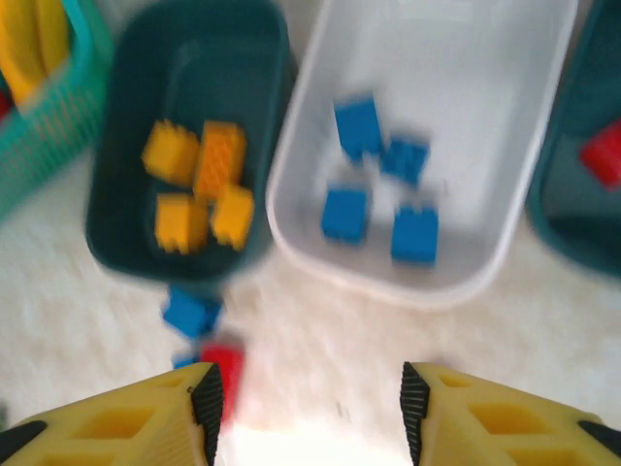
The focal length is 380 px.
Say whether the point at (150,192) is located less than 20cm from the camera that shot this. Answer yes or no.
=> no
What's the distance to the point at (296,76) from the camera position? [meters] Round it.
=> roughly 0.34m
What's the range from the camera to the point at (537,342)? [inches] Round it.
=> roughly 11in
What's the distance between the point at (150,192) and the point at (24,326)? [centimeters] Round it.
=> roughly 22cm
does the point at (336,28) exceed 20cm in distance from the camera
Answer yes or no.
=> yes
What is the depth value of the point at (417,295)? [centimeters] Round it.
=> roughly 24cm
